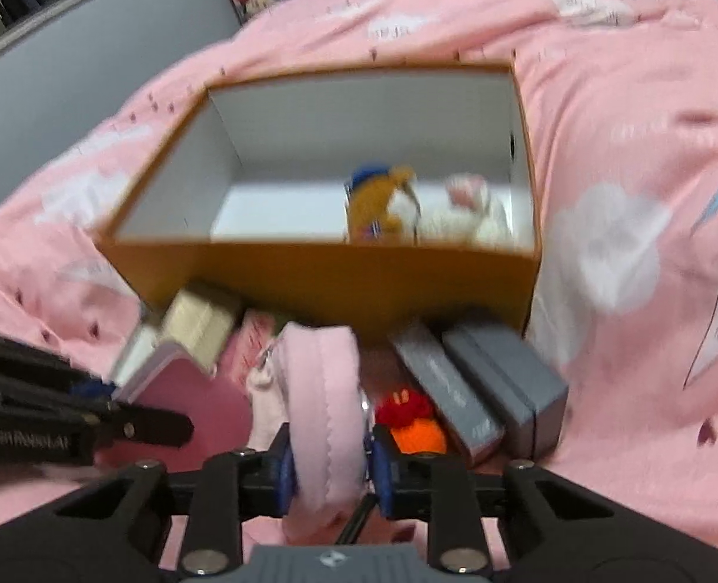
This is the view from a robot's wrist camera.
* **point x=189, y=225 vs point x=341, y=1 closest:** point x=189, y=225
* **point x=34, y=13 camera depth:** 1.067m
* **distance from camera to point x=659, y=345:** 0.213m
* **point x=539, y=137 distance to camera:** 0.367m
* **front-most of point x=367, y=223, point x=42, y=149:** point x=367, y=223
